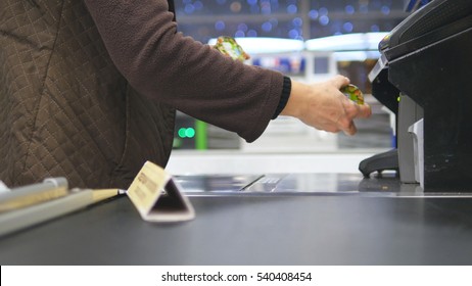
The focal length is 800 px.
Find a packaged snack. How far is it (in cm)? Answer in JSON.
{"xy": [231, 48], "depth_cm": 161.5}
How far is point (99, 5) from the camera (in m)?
1.304
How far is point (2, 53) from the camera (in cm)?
150.8
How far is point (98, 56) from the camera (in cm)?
150.4
